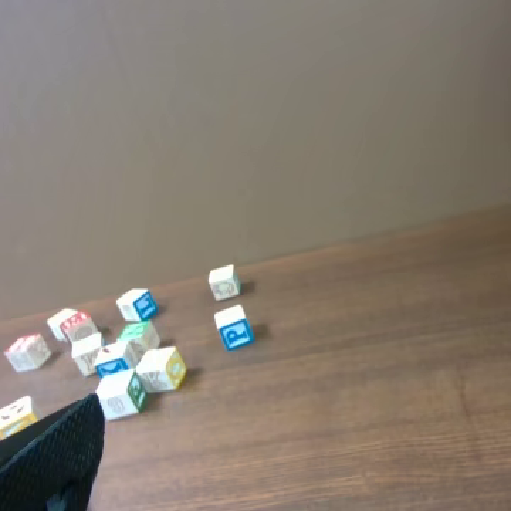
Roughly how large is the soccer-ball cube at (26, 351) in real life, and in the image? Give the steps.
Real size ≈ 4.1 cm
Edges: (18, 338), (37, 367)
Size in the image = √((37 − 18)² + (367 − 338)²) = 35 px
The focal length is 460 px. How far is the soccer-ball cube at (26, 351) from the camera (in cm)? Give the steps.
Distance from the camera = focal length × real size ÷ size in the image = 460 × 4.1 ÷ 35 = 53.9 cm
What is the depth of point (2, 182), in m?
0.604
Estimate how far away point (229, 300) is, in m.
0.568
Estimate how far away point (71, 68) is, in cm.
54.4
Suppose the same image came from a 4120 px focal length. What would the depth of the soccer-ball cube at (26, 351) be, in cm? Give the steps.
Distance from the camera = focal length × real size ÷ size in the image = 4120 × 4.1 ÷ 35 = 482.6 cm
